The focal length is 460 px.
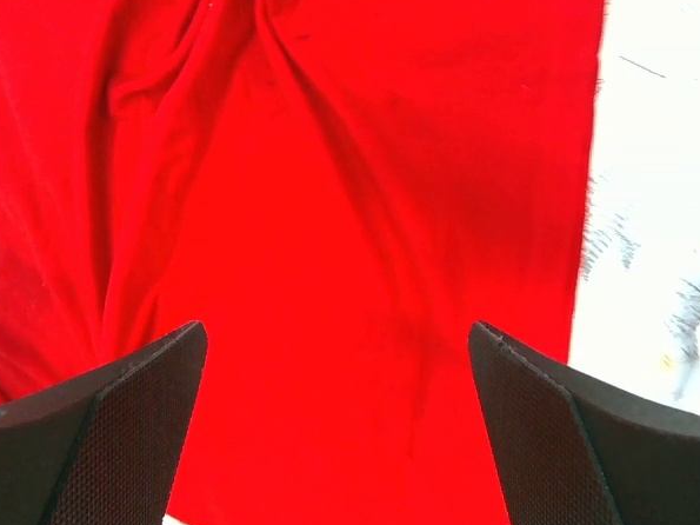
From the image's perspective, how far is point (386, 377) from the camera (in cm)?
27.5

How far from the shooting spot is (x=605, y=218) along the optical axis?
224 mm

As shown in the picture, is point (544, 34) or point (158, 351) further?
point (544, 34)

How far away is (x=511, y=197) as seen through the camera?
0.234 meters

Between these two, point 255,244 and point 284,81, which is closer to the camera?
point 284,81

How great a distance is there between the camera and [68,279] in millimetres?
328

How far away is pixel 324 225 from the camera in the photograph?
26.6 cm

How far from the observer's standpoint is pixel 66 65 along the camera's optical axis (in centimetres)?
29.1

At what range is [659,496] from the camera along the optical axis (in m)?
0.061

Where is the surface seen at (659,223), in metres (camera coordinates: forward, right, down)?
(0.218, 0.145, -0.018)

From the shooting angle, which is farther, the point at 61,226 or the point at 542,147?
the point at 61,226

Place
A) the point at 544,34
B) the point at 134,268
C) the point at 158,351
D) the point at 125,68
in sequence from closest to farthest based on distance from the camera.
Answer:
the point at 158,351
the point at 544,34
the point at 125,68
the point at 134,268

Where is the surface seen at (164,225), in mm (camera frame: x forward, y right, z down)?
(295, -120, -24)

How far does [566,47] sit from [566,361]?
15.5 cm

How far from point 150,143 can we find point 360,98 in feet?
0.449

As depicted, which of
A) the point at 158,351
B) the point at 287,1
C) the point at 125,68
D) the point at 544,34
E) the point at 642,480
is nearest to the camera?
the point at 642,480

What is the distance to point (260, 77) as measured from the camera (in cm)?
25.6

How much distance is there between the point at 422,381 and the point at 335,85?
0.566 feet

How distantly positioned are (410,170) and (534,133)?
0.062 m

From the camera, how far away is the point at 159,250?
11.82 inches

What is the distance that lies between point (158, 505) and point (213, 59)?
0.766 ft

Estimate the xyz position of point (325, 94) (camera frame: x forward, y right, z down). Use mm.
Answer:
(249, -13, -90)

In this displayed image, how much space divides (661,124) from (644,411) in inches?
7.17
